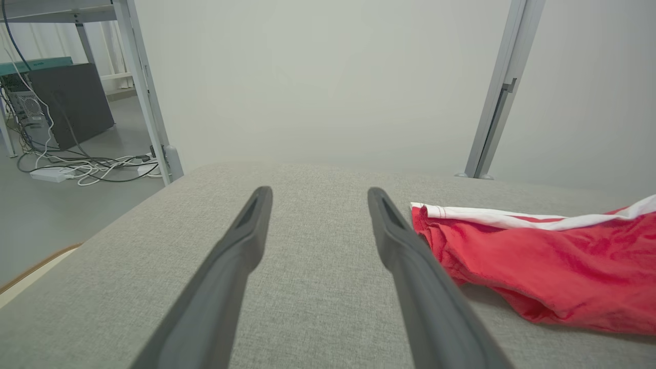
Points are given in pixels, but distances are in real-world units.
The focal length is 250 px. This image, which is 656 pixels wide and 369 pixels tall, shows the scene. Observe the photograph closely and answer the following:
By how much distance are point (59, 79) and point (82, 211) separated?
3.264ft

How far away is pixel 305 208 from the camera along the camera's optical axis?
335mm

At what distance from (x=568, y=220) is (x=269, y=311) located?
1.024 feet

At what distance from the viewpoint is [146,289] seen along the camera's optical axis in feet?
0.75

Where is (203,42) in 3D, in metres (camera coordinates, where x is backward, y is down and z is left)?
(-0.694, -0.383, 0.349)

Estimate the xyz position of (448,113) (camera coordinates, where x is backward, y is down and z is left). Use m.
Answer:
(-0.651, -0.171, -0.316)

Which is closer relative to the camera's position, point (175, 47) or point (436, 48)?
point (436, 48)

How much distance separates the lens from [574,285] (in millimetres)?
191

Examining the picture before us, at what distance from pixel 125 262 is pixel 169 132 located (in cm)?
73.6

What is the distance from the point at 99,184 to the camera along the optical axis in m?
1.18

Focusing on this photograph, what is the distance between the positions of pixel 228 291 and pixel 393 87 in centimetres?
67.3

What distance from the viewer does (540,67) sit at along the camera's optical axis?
56.5cm

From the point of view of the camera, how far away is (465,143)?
67.7cm

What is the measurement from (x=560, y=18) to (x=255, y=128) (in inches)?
31.73

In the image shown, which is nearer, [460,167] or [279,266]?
[279,266]

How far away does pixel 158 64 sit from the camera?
0.75 meters

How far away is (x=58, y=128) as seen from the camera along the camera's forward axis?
4.624 ft

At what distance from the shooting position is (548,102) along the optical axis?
1.952 feet

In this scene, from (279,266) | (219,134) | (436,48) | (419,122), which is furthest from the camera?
(219,134)

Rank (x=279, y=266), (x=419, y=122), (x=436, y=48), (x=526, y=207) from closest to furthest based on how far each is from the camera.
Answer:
(x=279, y=266), (x=526, y=207), (x=436, y=48), (x=419, y=122)

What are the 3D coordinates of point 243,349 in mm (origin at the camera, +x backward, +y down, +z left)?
(-183, 127, 62)

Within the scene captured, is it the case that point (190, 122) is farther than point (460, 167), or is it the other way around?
point (190, 122)

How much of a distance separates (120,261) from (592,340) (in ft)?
1.43
